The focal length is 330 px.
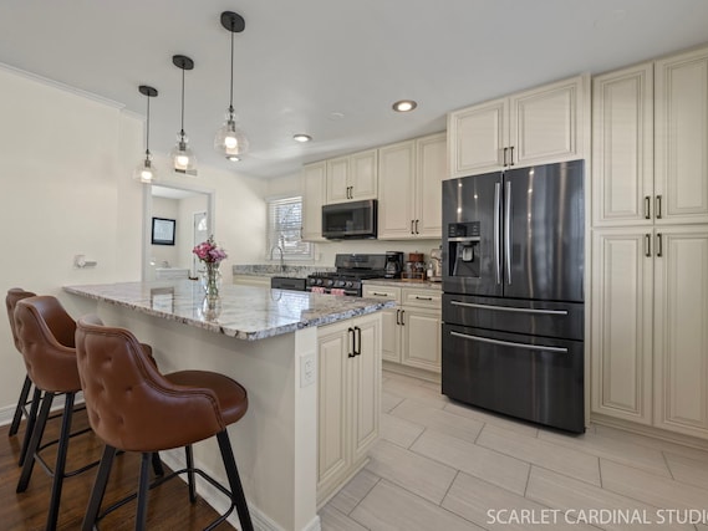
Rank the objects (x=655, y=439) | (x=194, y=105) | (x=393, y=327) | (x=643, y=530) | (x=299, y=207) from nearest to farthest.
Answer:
1. (x=643, y=530)
2. (x=655, y=439)
3. (x=194, y=105)
4. (x=393, y=327)
5. (x=299, y=207)

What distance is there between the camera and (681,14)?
1743mm

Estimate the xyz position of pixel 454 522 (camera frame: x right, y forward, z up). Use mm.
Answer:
(443, 1453, -1137)

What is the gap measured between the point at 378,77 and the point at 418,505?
260cm

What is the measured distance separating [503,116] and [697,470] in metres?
2.49

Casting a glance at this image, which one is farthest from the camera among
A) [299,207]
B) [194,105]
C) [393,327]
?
[299,207]

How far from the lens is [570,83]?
7.51ft

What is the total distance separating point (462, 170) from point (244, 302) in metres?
2.02

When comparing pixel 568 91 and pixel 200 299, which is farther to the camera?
pixel 568 91

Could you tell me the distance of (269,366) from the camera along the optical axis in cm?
129

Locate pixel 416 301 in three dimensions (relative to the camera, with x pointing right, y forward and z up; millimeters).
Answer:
(593, 3150, -347)

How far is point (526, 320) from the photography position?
2.30 m

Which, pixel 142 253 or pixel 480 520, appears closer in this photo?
pixel 480 520

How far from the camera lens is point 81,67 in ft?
7.11

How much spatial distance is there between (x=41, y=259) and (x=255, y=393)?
2201mm

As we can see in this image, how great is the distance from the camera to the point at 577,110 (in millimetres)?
2259

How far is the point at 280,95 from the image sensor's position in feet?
8.41

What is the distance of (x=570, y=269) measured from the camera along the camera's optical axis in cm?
217

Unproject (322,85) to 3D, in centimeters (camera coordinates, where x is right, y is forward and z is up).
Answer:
(-23, 243, 135)

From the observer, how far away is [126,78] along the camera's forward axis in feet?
7.58

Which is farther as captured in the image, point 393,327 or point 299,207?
point 299,207

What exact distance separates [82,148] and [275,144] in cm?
176

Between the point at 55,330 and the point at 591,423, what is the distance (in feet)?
11.7
